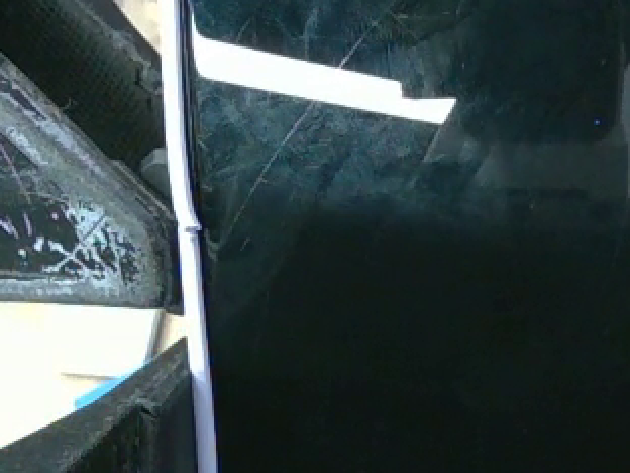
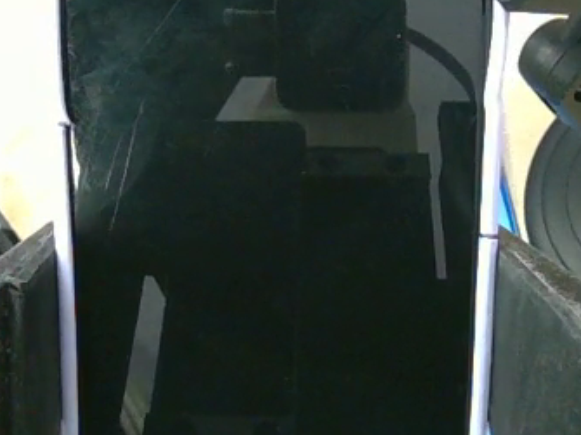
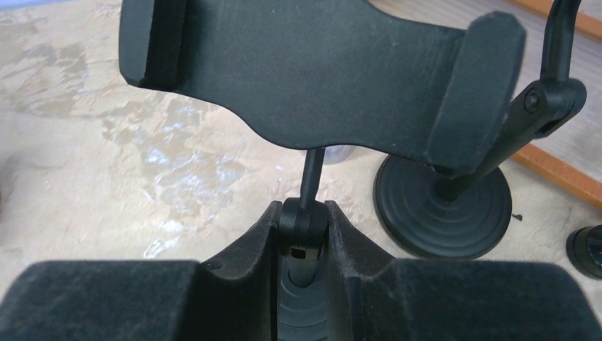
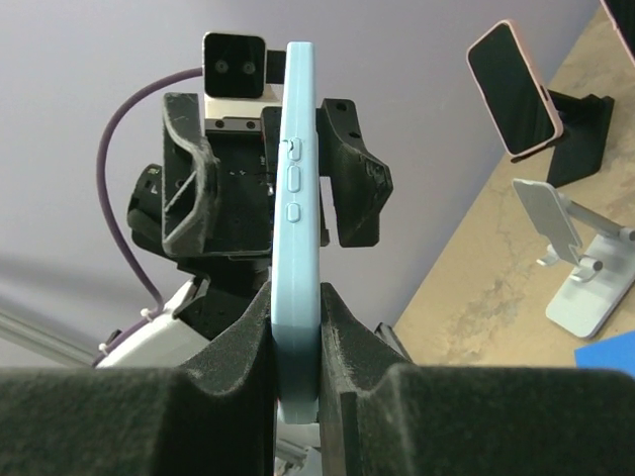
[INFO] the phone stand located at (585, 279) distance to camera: 39 cm
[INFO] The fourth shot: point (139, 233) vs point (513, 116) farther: Point (513, 116)
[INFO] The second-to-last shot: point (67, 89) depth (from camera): 33 cm
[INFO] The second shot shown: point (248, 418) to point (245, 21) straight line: 7 cm
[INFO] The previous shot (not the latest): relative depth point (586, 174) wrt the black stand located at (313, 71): 20 cm
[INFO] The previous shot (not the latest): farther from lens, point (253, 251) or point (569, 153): Point (569, 153)
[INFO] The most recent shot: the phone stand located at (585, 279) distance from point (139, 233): 39 cm
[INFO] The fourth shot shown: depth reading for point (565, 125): 59 cm
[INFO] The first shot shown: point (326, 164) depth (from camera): 12 cm
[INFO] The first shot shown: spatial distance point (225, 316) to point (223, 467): 2 cm
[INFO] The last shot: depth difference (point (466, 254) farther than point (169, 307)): 26 cm
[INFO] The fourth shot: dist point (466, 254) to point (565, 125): 22 cm
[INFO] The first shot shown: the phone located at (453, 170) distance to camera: 12 cm
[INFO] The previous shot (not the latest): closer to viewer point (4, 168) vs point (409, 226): Point (409, 226)
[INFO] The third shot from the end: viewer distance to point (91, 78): 12 cm
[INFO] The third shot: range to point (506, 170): 27 cm
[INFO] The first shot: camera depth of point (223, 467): 13 cm
